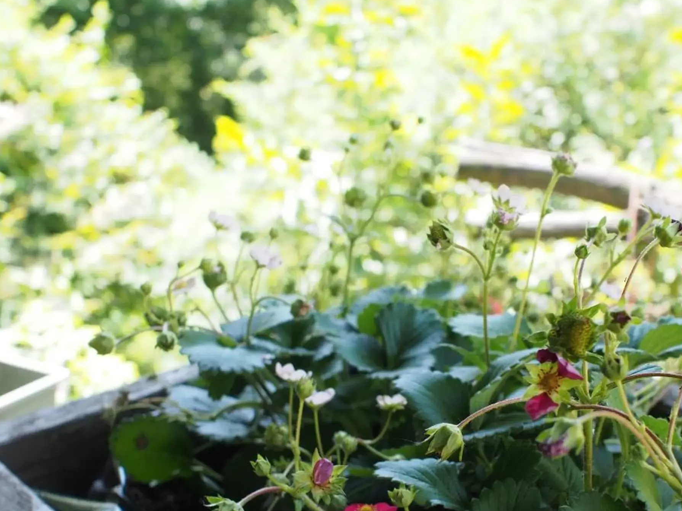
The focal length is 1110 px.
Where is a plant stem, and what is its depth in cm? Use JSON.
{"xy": [533, 256], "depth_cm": 83.4}
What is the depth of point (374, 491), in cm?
95.6
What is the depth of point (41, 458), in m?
1.170
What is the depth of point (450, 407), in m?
0.882
